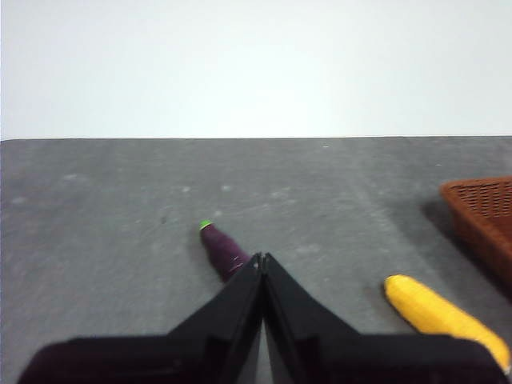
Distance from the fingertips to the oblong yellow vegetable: 297mm.
